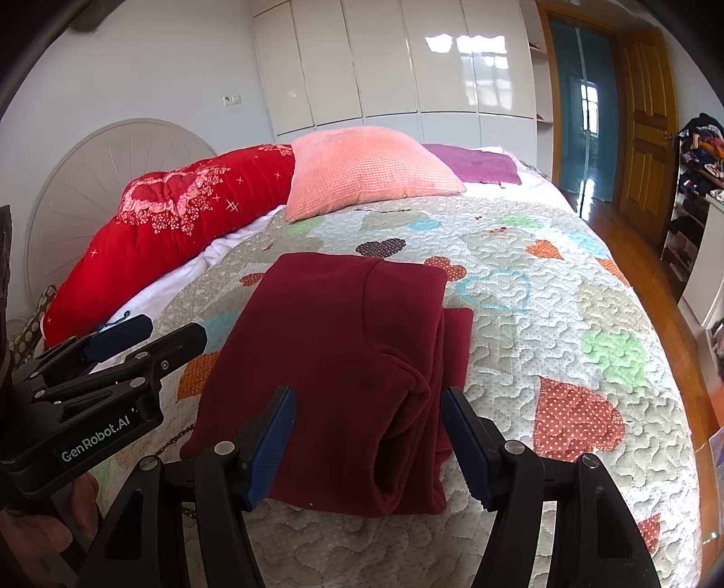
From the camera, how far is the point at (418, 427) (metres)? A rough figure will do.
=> That's 0.16 m.
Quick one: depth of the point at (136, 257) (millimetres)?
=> Its depth is about 432 mm.
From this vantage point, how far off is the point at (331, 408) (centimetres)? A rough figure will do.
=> Roughly 16 cm.
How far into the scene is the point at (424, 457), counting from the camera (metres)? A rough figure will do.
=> Approximately 0.15 m.
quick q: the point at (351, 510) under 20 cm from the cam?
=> yep
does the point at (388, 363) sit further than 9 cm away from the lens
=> yep
